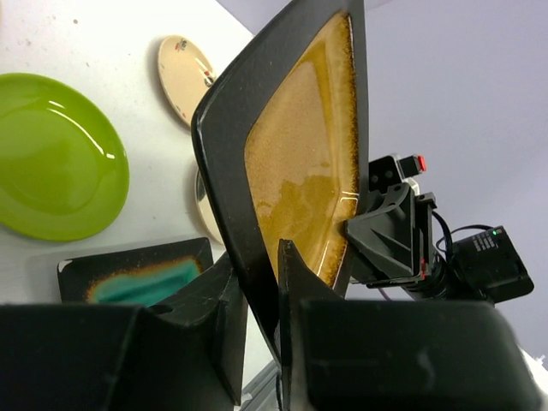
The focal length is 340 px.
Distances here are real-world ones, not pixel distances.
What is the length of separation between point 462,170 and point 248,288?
0.74 meters

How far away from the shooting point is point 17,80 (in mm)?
276

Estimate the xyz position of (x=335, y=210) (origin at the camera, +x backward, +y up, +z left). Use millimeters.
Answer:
(-234, 0, -41)

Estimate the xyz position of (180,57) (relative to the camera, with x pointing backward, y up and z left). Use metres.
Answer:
(-0.506, 0.232, 0.146)

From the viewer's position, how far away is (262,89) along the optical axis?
0.11 metres

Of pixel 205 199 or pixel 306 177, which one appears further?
pixel 205 199

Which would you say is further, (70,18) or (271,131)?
(70,18)

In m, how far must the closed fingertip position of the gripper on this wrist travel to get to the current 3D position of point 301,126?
0.06

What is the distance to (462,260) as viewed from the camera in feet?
1.12

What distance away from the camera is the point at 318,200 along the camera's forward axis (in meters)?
0.20

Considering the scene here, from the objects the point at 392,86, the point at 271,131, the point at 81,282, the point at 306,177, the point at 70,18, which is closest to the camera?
the point at 271,131

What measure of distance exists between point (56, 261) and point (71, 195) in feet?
0.20

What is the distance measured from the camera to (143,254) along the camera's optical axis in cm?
35.6

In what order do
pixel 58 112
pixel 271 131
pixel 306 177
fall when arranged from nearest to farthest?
1. pixel 271 131
2. pixel 306 177
3. pixel 58 112

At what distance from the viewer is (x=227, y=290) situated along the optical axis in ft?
0.29

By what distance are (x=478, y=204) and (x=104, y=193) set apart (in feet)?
2.35

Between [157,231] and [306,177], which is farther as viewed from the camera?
[157,231]

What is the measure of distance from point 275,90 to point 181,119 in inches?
15.54

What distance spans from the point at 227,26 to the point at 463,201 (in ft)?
2.04

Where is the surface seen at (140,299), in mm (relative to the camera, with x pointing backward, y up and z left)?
(-351, -94, 143)

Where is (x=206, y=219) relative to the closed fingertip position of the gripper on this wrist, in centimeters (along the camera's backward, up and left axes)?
(-34.5, 0.2, 9.7)

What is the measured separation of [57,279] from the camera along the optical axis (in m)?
0.29

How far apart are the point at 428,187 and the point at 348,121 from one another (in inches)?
23.77

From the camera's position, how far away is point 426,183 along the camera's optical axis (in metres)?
0.75

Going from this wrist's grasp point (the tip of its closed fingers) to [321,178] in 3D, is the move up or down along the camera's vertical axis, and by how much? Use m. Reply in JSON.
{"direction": "up", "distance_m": 0.036}

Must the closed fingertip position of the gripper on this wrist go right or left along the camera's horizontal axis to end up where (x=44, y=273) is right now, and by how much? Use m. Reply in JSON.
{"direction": "left", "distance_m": 0.191}

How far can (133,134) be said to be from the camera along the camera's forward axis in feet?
1.30
